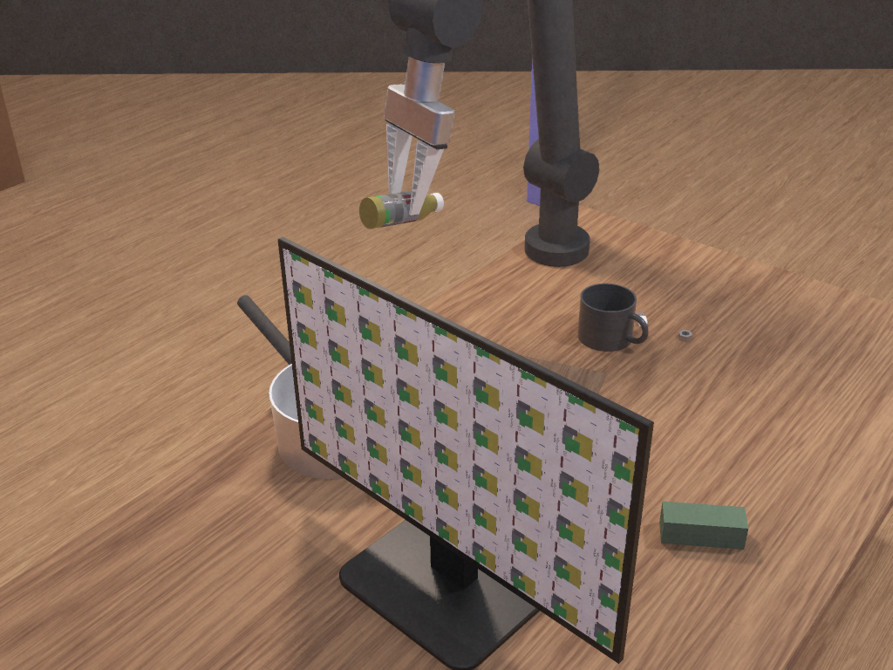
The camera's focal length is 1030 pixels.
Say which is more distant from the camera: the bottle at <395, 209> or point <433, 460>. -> The bottle at <395, 209>.
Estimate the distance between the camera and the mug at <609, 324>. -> 163cm.
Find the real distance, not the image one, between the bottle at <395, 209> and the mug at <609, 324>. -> 38cm.
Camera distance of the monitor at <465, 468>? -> 110cm.
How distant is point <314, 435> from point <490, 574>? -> 30cm.
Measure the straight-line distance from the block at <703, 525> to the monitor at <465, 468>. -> 36cm.
